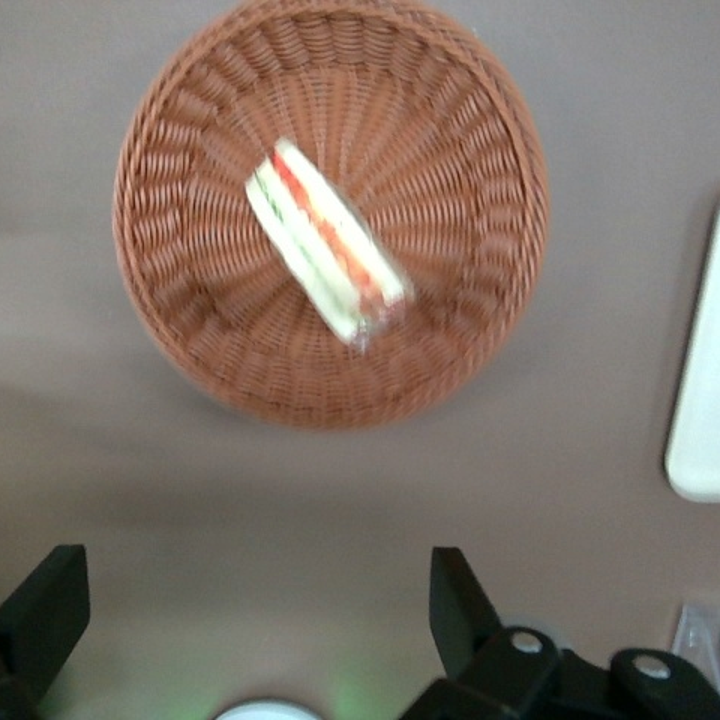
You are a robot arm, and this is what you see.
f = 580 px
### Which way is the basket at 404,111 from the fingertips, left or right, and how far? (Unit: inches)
Right 3.2 inches

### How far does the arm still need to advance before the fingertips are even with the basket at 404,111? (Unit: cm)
27.4 centimeters

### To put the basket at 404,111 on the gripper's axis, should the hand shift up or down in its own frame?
Up

